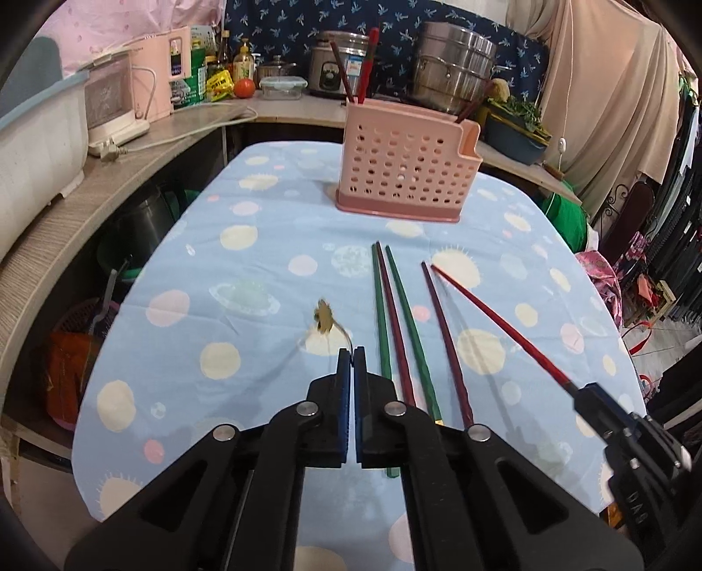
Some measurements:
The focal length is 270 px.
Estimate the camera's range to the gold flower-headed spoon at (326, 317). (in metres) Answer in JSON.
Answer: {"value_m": 0.237}
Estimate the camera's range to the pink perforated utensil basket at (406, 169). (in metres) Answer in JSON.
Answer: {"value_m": 0.309}
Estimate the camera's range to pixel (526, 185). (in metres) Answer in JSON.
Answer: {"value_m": 0.703}
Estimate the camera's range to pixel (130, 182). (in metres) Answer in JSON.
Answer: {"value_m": 0.244}
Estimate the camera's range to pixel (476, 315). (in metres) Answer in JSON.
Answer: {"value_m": 0.261}
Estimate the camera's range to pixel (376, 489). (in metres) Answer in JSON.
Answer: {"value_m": 0.145}
